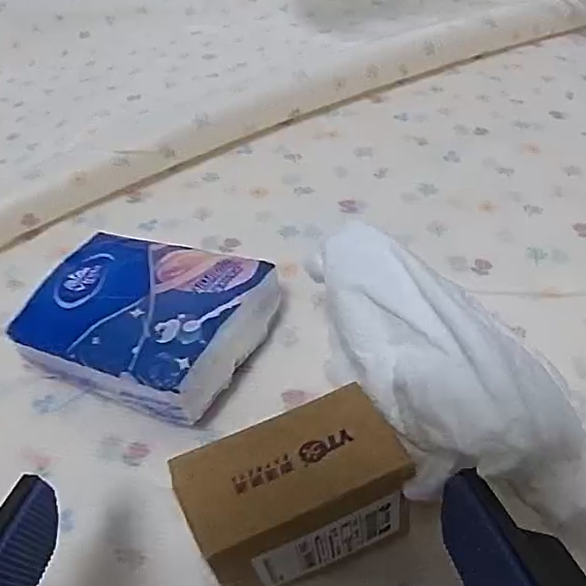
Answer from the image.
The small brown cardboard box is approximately 1.7 inches in width.
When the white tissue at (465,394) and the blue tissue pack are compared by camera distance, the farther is the blue tissue pack.
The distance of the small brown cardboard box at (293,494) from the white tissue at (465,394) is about 1.5 inches.
